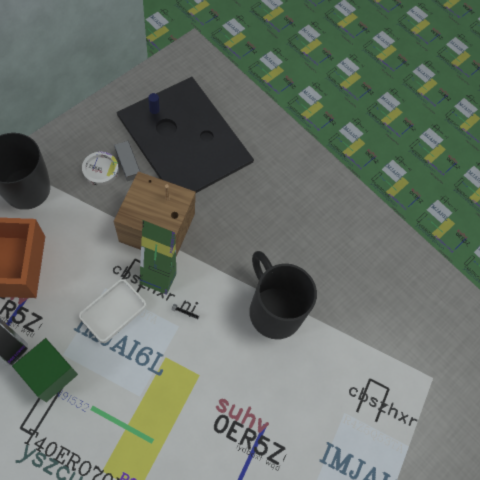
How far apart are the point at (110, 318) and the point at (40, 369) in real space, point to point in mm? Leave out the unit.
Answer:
113
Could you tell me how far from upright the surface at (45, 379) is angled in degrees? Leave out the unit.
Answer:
89
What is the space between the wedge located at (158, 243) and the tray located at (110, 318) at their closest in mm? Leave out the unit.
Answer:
11
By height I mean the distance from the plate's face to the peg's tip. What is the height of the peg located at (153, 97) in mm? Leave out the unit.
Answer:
31
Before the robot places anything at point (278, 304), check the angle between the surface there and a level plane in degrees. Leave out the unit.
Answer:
0
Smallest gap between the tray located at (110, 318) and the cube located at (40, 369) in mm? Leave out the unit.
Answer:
46
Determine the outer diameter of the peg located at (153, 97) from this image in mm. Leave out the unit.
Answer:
15
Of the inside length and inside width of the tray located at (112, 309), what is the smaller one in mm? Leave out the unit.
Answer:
46
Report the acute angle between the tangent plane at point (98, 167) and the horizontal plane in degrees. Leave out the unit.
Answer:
0
